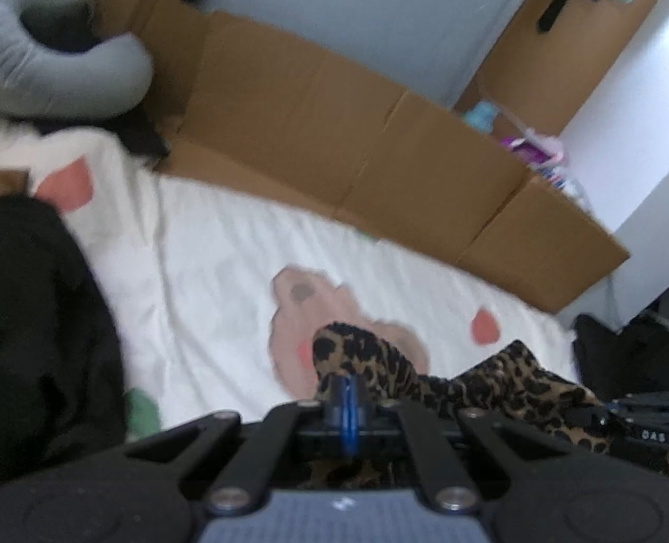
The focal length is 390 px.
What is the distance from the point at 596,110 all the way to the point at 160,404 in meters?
0.921

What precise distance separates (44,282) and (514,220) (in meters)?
0.585

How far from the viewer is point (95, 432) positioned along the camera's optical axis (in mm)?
192

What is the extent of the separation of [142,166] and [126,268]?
18.6 centimetres

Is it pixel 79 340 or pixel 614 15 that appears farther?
pixel 614 15

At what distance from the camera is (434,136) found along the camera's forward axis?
50.8 centimetres

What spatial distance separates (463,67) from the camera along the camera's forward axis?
49.1 cm

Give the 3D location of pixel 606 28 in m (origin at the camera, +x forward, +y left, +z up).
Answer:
(0.546, -0.576, 0.540)

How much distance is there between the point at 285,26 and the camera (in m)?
0.465

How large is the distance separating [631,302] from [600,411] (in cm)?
51.6

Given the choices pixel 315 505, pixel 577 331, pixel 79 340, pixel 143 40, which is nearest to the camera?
pixel 315 505

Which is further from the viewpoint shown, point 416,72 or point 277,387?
point 416,72

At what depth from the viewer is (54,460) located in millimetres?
156

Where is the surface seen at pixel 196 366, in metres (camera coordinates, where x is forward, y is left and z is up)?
(0.320, 0.123, -0.083)

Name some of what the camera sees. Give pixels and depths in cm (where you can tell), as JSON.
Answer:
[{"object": "grey curved pillow", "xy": [35, 68]}, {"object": "bed", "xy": [222, 261], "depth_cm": 41.1}, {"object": "cardboard panel", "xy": [326, 136], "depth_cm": 54.3}]

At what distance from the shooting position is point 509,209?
525 millimetres

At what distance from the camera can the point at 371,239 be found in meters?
0.558

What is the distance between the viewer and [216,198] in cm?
46.8
